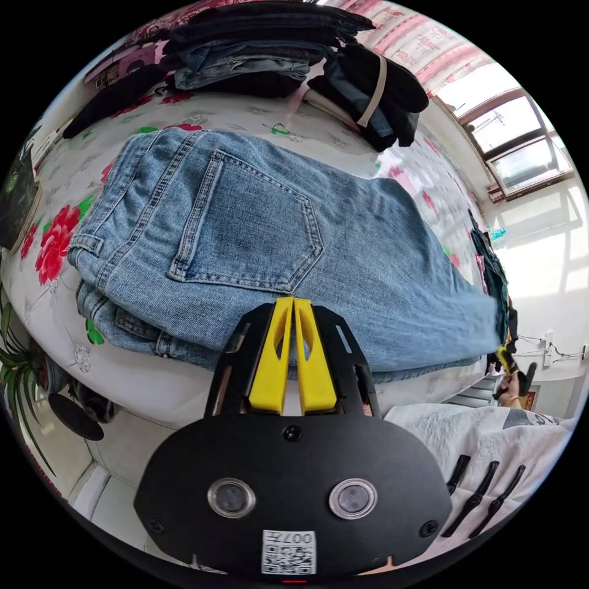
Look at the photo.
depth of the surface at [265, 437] 4.5 centimeters
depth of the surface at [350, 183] 26.3 centimeters
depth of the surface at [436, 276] 34.1 centimeters
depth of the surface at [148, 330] 13.5 centimeters
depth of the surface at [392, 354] 25.6 centimeters
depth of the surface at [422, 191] 49.6 centimeters
